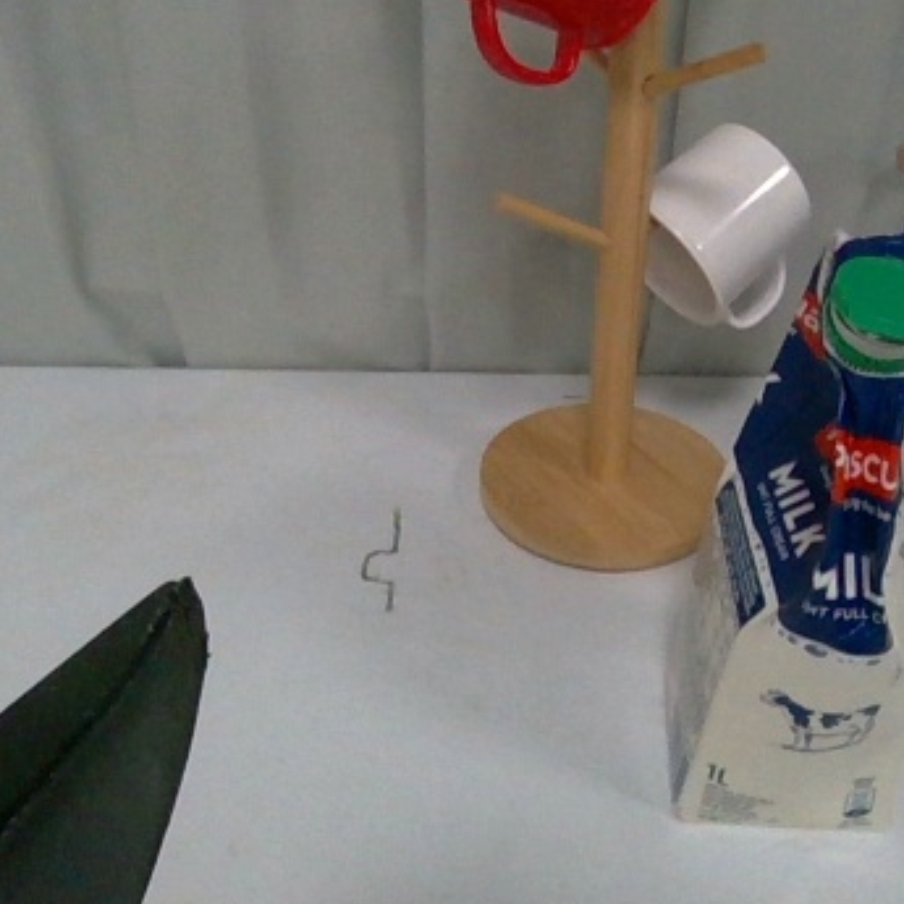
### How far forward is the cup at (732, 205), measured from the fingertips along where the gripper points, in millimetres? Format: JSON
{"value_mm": 353}

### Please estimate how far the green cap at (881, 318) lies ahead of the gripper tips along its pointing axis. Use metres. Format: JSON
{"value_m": 0.158}

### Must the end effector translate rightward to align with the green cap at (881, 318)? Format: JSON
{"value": true}

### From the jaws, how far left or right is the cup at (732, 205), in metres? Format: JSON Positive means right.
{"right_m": 0.085}

